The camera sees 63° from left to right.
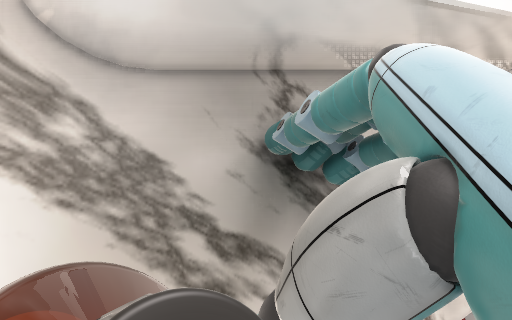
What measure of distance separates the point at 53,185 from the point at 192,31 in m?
0.095

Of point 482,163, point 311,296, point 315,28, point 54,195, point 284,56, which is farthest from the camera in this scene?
point 284,56

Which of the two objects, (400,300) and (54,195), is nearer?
(400,300)

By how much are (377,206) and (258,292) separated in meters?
0.135

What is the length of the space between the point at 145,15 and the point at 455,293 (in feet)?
0.518

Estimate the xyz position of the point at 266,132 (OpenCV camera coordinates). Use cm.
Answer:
(0.6, -1.6, 23.8)

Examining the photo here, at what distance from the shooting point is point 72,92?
198 millimetres

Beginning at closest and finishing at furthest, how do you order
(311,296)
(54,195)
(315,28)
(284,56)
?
1. (311,296)
2. (54,195)
3. (315,28)
4. (284,56)

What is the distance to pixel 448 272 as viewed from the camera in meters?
0.083

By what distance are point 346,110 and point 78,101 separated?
126mm

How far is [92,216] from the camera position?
0.589 ft

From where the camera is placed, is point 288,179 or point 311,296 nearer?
point 311,296

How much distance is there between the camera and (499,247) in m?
0.066

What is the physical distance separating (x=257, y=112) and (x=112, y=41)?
0.095m

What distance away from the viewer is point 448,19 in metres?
0.287

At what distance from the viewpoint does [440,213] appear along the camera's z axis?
8.0cm

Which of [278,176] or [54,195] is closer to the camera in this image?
[54,195]

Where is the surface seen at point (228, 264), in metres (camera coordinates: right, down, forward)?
(-0.014, 0.052, 0.204)

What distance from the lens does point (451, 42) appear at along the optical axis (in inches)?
13.35

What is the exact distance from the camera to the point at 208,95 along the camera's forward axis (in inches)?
9.54

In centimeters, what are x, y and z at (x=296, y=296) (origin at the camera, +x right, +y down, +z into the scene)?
(1.0, 3.4, 10.2)

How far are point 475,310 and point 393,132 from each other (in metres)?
0.051

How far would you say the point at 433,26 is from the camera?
0.955ft
